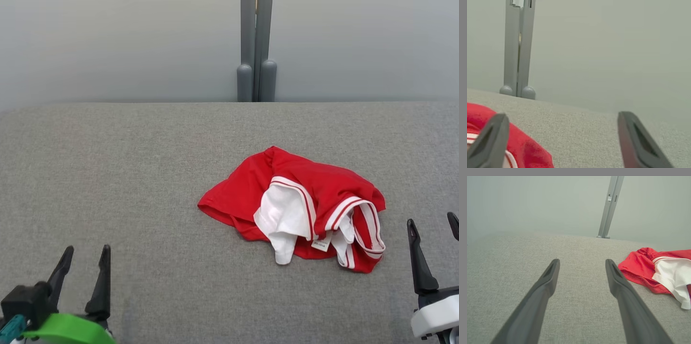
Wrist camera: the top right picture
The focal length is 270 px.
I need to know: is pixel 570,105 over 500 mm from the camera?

yes

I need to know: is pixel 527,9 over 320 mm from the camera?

yes

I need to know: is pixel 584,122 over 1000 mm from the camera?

no

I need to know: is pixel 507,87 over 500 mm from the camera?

yes

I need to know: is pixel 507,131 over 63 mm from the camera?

yes

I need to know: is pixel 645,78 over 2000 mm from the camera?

no

